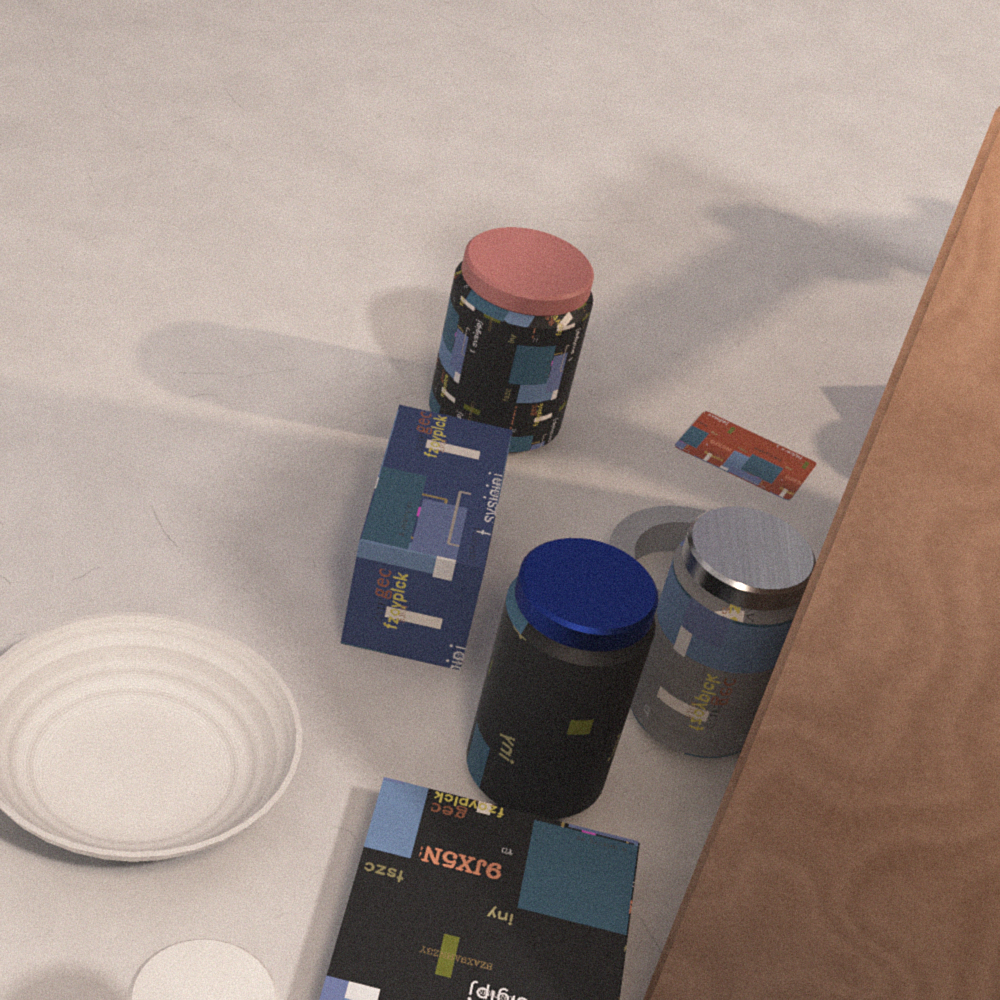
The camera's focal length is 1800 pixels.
[request] Find which of the jar seen at column 721, row 629 and the surface at column 337, row 367 lies farther from the camera.
[reply] The surface at column 337, row 367
[request] Tell me how far into the scene the bowl seen at column 141, row 736 sits, measured from the camera. Report lengths in centimeters.
[reply] 91.7 centimeters
[request] what depth is the box seen at column 426, row 538 at
Report lengths in centimeters.
[reply] 96.4 centimeters
[request] Let me know the depth of the surface at column 579, row 632. Report lengths in centimeters.
[reply] 84.5 centimeters
[request] Estimate how far from the lens the surface at column 990, row 359 is. Report lengths in centimeters.
[reply] 53.1 centimeters
[request] Which of the surface at column 879, row 245 and the surface at column 733, row 703 is the camera farther from?
[reply] The surface at column 879, row 245
[request] Camera distance of the surface at column 236, row 531? Report lengths in centimeters.
[reply] 105.8 centimeters
[request] Estimate depth: the surface at column 665, row 492. Report lengths in centimeters.
[reply] 116.7 centimeters
